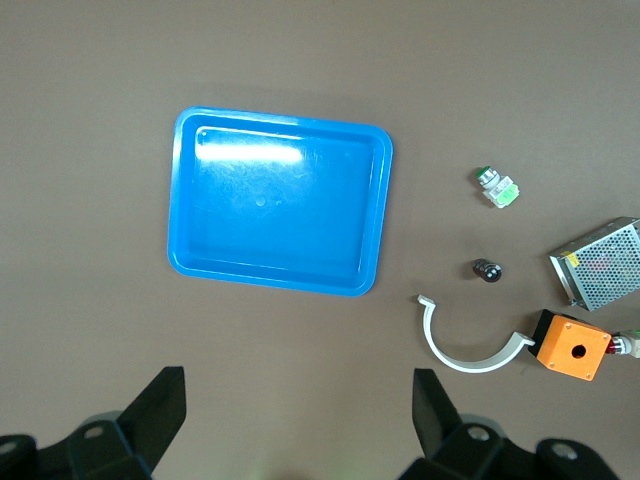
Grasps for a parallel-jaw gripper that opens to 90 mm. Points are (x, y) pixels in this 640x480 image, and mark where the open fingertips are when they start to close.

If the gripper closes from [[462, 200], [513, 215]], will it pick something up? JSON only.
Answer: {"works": false, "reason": "slips"}

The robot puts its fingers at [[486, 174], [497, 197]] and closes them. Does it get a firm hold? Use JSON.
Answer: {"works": false, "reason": "too_narrow"}

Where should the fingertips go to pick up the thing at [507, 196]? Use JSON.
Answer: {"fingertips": [[477, 197], [508, 173]]}

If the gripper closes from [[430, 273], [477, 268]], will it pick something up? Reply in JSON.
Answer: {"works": false, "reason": "finger_hits_object"}

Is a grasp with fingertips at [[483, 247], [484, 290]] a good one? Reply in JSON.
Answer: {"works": true}

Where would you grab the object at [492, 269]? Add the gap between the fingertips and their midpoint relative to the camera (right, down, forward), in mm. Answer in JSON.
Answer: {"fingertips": [[475, 282], [493, 255]], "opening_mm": 50, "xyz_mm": [255, 39, 612]}

